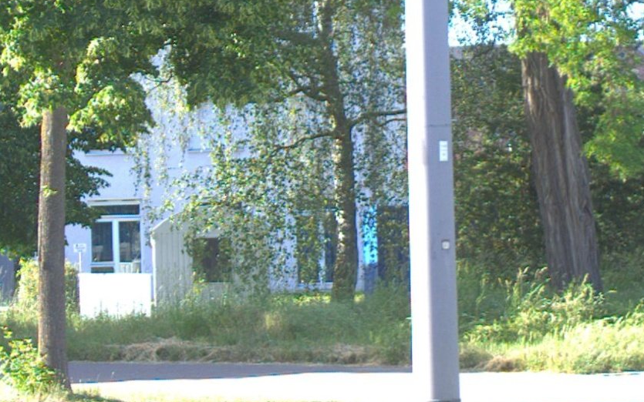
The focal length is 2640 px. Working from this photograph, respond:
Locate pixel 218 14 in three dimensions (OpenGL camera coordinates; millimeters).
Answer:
(-932, 1673, -23892)

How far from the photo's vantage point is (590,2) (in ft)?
98.4

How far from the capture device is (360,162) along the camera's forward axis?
1689 inches

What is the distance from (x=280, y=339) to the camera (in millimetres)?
32968

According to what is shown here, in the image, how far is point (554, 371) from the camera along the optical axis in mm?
29073

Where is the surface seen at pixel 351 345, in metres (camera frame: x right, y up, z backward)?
(0.36, -1.73, -31.90)

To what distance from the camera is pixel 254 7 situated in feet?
77.4

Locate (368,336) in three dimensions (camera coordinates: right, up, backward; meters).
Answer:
(0.57, -1.65, -32.33)

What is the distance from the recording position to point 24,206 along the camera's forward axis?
3857 cm

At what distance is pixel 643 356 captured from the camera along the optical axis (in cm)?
2930

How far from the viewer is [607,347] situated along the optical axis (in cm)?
2942

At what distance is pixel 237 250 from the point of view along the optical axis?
4834 centimetres
